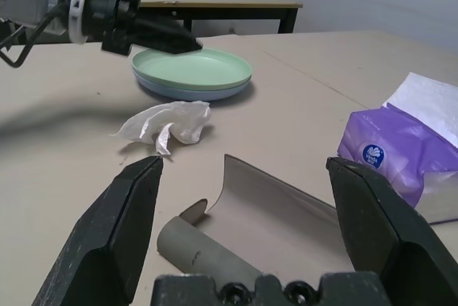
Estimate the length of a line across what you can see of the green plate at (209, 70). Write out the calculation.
Actual span ≈ 18.5 cm
Edge pixels: (134, 70), (251, 70)
Apparent span = 251 - 134 = 117 px
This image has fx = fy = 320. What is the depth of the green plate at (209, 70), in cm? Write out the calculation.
Depth = focal length · actual span / apparent span = 320 · 18.5 / 117 = 50.6 cm
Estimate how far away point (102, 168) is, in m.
0.310
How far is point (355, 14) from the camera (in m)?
1.555
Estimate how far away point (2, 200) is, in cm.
25.8
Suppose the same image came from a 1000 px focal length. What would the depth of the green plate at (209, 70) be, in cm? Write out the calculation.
Depth = focal length · actual span / apparent span = 1000 · 18.5 / 117 = 158.1 cm
